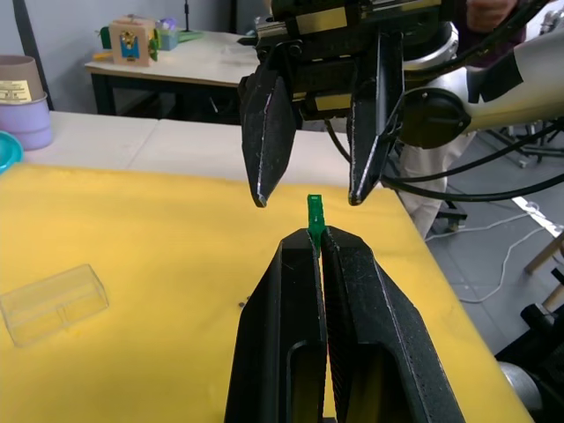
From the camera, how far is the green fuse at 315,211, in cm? 9.8 cm
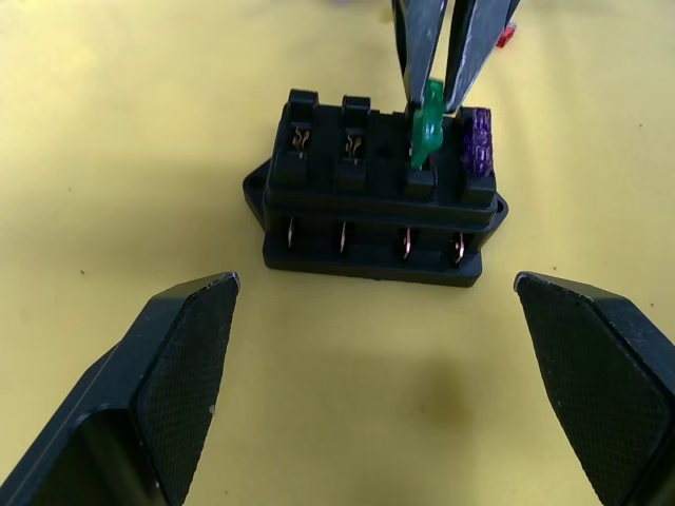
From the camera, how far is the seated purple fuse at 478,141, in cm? 10.4 cm
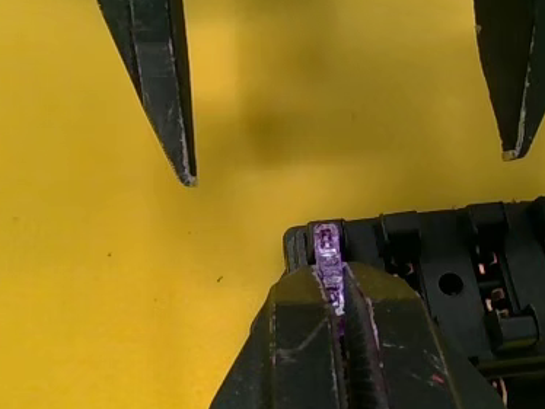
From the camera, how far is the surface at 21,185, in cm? 15.5 cm
